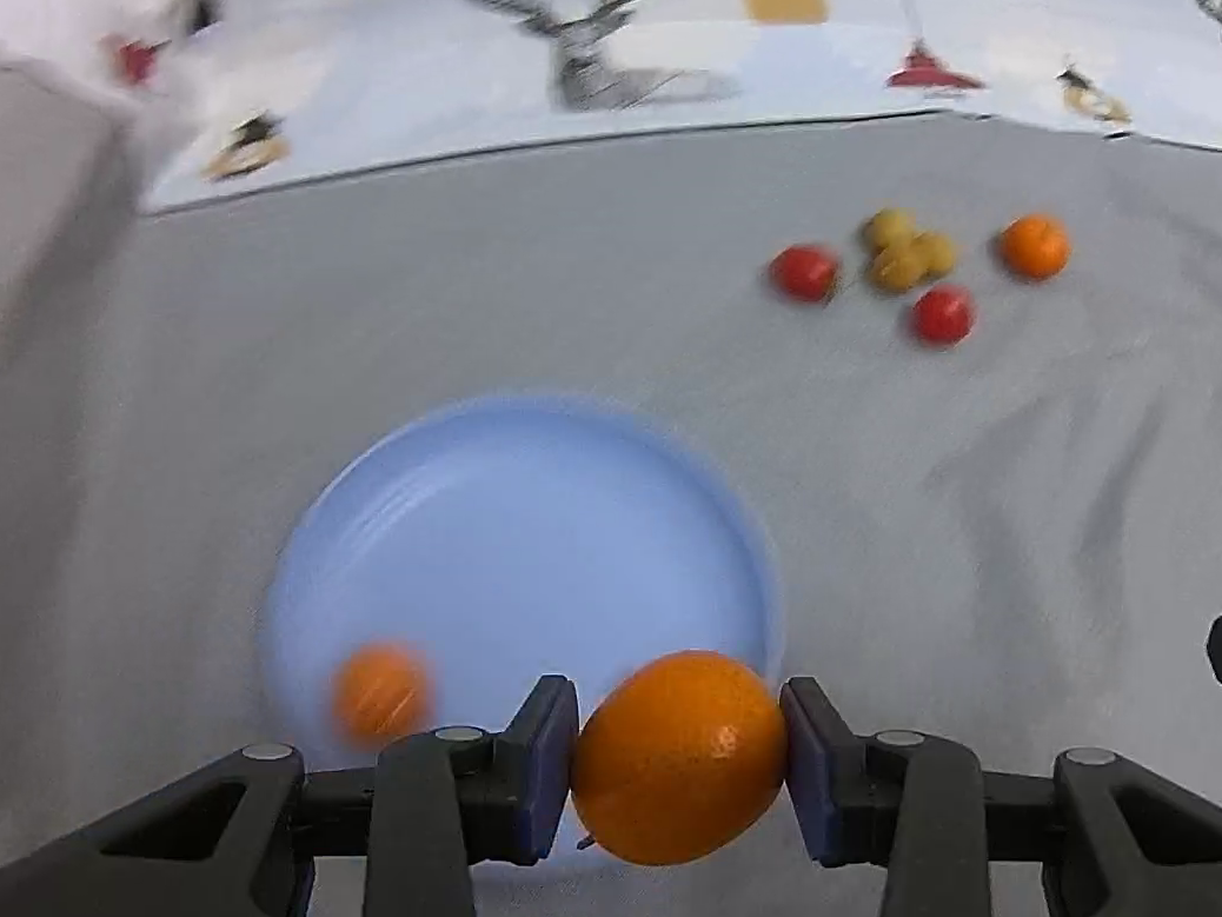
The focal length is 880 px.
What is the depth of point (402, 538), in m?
0.343
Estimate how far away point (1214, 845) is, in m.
0.070
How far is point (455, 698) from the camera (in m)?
0.314
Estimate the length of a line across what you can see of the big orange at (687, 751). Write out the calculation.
Actual size ≈ 3.6 cm
Endpoints: (588, 834), (767, 687)
Size in pixels = √((767 − 588)² + (834 − 687)²) = 232 px
